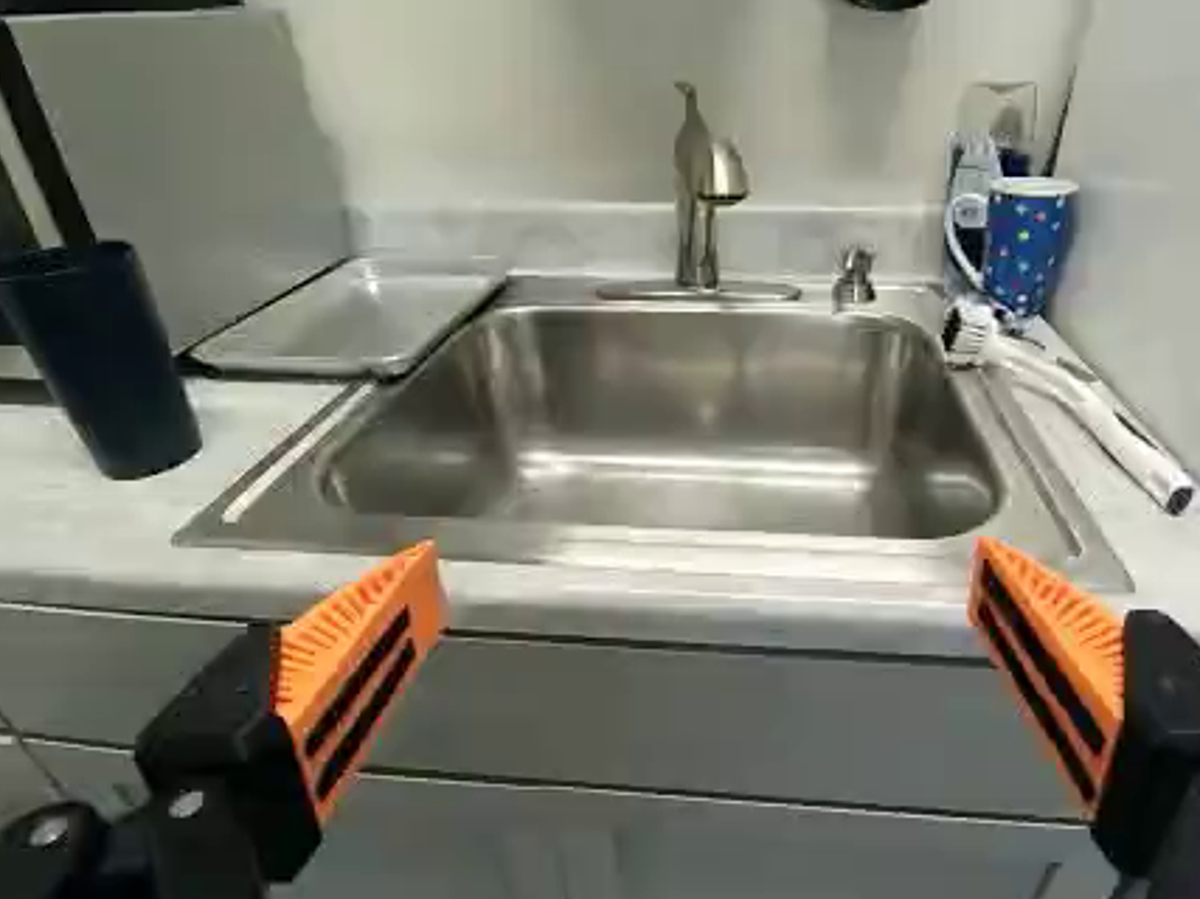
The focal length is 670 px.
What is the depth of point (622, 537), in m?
0.453
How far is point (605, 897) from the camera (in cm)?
58.9
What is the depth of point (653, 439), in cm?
87.4
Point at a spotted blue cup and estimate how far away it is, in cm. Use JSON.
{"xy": [1027, 209], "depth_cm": 69.2}
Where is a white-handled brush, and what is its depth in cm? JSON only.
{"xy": [970, 330], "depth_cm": 63.8}
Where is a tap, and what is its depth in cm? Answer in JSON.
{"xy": [695, 268], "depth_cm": 81.5}
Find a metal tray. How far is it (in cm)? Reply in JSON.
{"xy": [372, 316], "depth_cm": 81.3}
